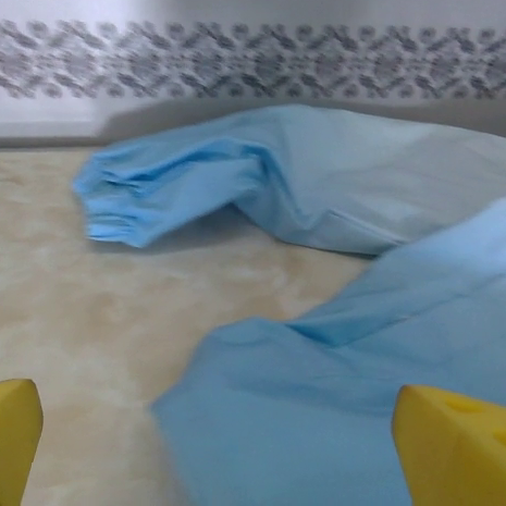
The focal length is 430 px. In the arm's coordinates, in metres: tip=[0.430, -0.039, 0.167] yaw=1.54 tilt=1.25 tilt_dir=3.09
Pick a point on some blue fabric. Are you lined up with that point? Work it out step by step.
Blue fabric: pixel (328, 179)
Where the gripper would land, going straight down: below the image
Error right in the image ≈ 0.105 m
Error up in the image ≈ 0.266 m
Image right, in the arm's axes = (cos(yaw), sin(yaw)) = (cos(1.54), sin(1.54)) = (0.031, 1.000)
Image up, in the arm's axes = (-sin(yaw), cos(yaw)) = (-1.000, 0.031)
Move = error right × image right + error up × image up = 0.105 × (0.031, 1.000) + 0.266 × (-1.000, 0.031) = (-0.263, 0.113) m
Target = tip + move = (0.430, -0.039) + (-0.263, 0.113) = (0.167, 0.074) m
Distance to move = √((-0.263)² + 0.113²) = 0.286 m
Lined up (within 0.02 m)? 0.286 ≥ 0.02, so no
